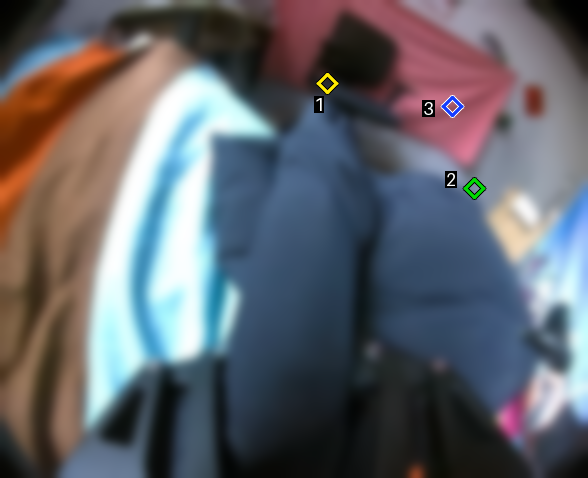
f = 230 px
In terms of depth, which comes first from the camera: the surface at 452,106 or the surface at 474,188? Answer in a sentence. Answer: Of the surface at 452,106 and the surface at 474,188, the camera is closer to the surface at 452,106.
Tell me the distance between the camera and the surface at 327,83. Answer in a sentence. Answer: The range from the camera to the surface at 327,83 is 0.97 metres.
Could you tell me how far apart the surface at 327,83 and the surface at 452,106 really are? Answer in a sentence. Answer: A straight line from the surface at 327,83 to the surface at 452,106 would be 1.10 metres long.
